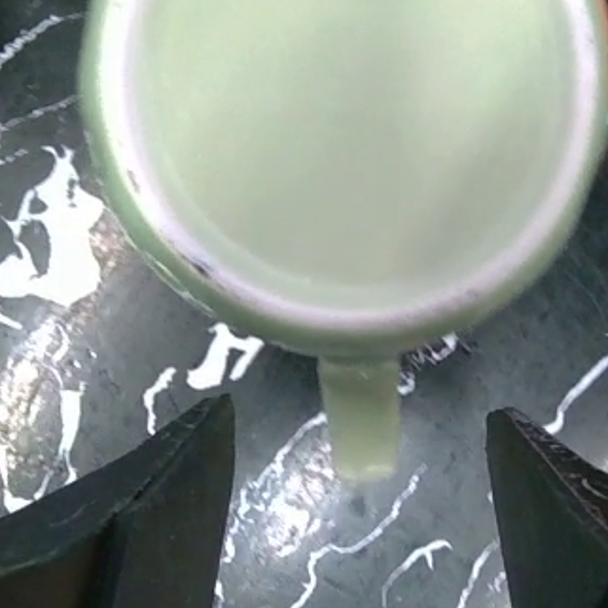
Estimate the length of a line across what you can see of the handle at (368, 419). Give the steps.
Physical size ~ 1.9 cm
Endpoints: (328, 421), (400, 418)
Size in the image = sqrt((400 - 328)**2 + (421 - 418)**2) = 72 px
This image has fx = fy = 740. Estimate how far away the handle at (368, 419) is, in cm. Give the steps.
Distance = focal length * physical size / size in the image = 740 * 1.9 / 72 = 19.5 cm
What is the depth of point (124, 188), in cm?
10.4
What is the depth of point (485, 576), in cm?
22.0
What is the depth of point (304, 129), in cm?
10.4
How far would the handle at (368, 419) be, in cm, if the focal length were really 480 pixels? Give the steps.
Distance = focal length * physical size / size in the image = 480 * 1.9 / 72 = 12.7 cm
